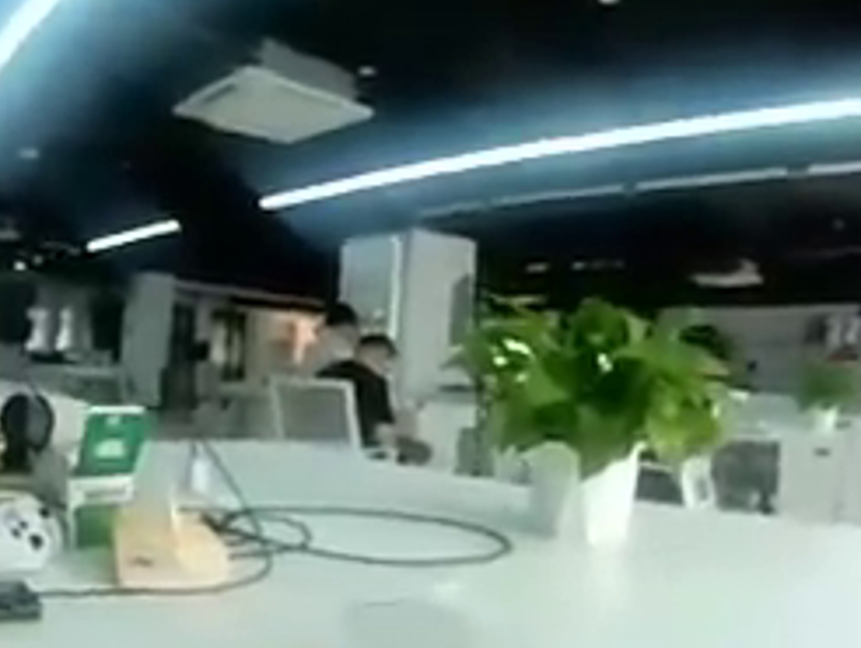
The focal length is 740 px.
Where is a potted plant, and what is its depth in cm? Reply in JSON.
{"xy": [593, 387], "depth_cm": 87.5}
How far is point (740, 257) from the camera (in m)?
5.62
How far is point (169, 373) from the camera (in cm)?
543.4
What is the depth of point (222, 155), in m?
4.76
